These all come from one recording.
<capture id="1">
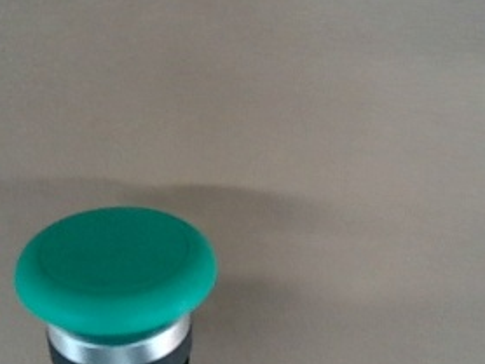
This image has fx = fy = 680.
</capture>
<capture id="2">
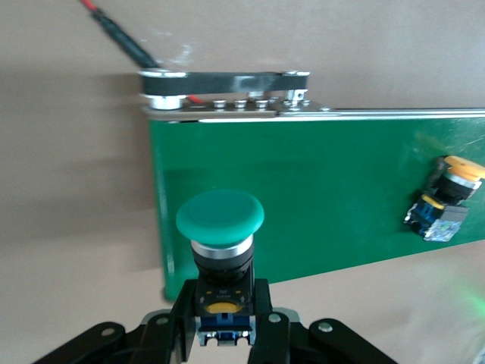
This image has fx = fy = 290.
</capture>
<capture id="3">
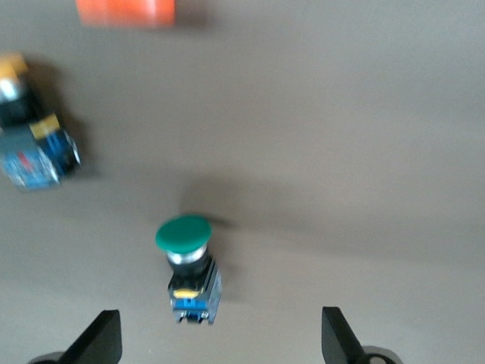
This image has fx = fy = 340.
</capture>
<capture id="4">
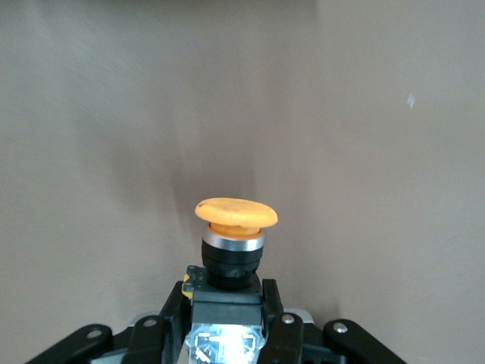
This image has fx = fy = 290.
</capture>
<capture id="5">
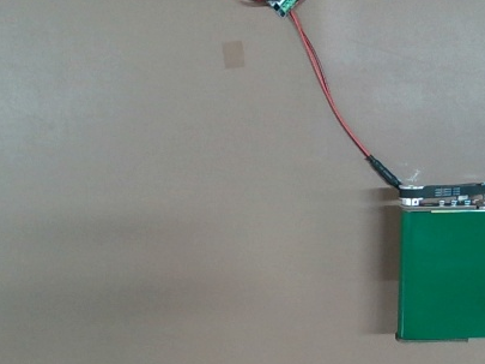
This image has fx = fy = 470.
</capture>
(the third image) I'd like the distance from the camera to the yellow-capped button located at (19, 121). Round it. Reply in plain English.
21 centimeters.
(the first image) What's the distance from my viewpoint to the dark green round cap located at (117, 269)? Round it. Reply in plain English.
The camera is 13 centimeters from the dark green round cap located at (117, 269).
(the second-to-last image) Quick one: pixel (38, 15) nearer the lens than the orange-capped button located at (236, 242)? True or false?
False
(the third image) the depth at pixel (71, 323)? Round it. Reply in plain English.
Depth: 33 centimeters.
